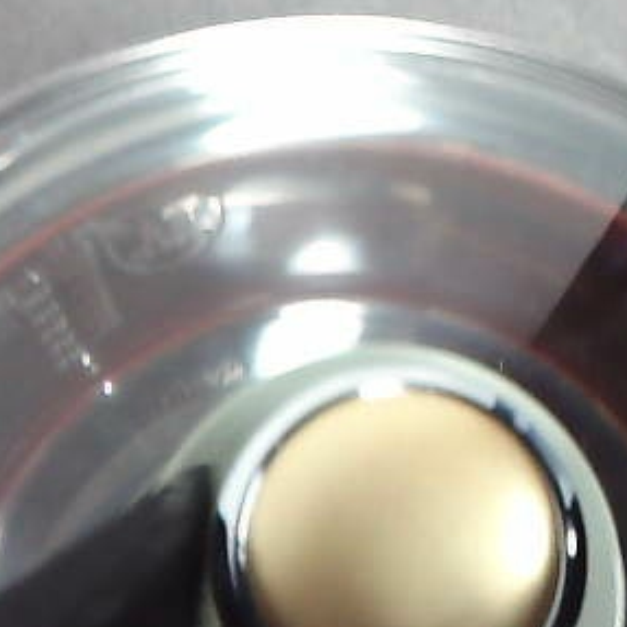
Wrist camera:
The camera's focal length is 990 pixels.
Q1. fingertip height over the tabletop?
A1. Around 7.3 inches

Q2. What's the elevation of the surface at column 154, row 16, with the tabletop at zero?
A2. Around 0.0 inches

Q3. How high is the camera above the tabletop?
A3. Around 12.5 inches

